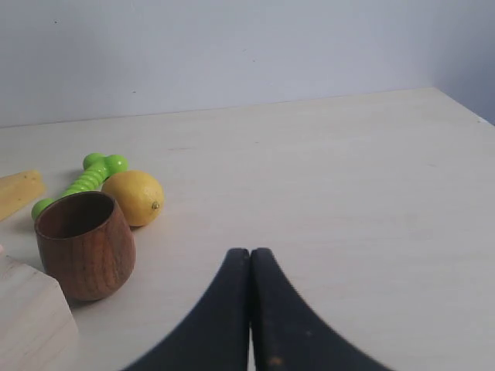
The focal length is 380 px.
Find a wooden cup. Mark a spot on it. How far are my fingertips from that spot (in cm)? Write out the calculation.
Where the fingertips would meet: pixel (251, 276), depth ≈ 12.0 cm
Wooden cup: pixel (83, 243), depth ≈ 29.0 cm
Ahead = object depth − fingertip depth = 29.0 − 12.0 = 17.0 cm
Right of the fingertips ≈ -12.5 cm
Down from the fingertips ≈ 2.2 cm
Total distance = √(ahead² + right² + down²) = √(17.0² + (-12.5)² + 2.2²) = 21.2 cm
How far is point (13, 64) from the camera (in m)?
0.616
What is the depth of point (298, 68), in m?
0.657
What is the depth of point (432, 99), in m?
0.657
